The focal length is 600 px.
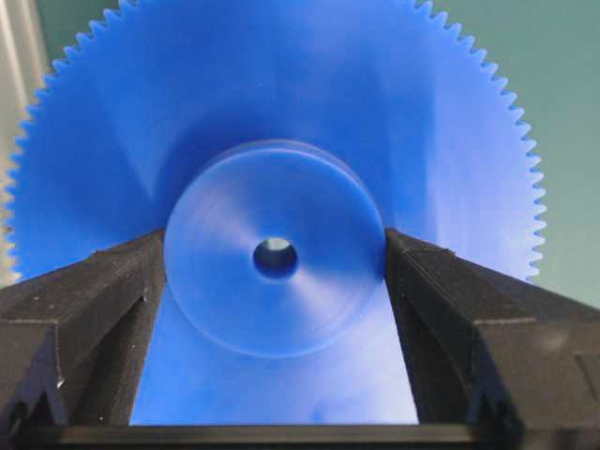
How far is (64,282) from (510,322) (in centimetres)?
8.2

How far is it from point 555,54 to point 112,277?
0.668 feet

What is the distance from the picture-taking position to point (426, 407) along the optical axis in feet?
0.417

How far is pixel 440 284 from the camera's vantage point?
11.6cm

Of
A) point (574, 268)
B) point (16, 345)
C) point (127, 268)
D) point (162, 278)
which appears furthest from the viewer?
point (574, 268)

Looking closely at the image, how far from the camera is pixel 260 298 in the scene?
0.547 feet

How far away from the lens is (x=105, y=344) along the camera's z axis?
0.445 ft

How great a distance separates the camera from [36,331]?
0.309 feet

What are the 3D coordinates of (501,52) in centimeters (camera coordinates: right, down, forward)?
(8.6, -6.9, 24.2)

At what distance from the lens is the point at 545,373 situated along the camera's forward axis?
0.087 meters

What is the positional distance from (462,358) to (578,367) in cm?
2.0

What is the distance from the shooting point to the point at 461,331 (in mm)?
103

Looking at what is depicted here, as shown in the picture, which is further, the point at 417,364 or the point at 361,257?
the point at 361,257

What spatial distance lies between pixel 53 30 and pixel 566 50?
0.210 m

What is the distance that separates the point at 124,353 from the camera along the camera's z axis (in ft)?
0.440

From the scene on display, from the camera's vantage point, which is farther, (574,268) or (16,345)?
(574,268)

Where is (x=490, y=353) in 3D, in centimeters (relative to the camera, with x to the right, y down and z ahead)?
(3.1, 2.0, 9.1)

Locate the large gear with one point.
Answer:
(281, 104)
